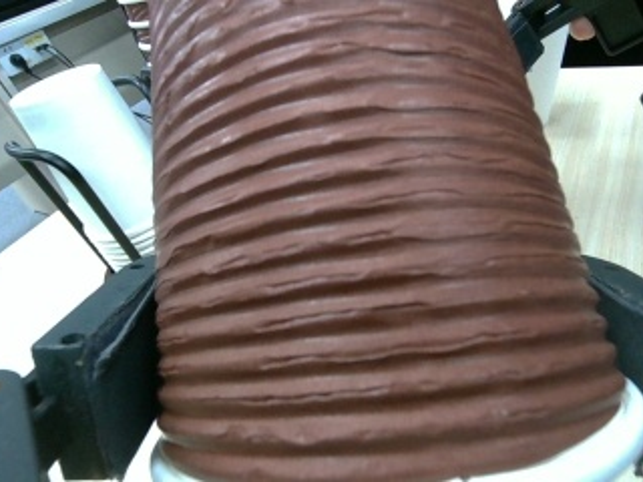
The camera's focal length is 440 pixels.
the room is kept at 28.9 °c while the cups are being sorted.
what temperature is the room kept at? 28.9 °c
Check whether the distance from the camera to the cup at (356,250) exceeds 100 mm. no
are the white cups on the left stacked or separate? they're stacked together.
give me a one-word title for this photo cup
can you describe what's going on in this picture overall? a brown cup with a ribbed outside fills most of the view, with black gripper parts on either side of it. behind it on the left, white cups sit in a black wire rack. there's a pale wood-look surface on the right and an outlet with cords plugged in at the upper left.
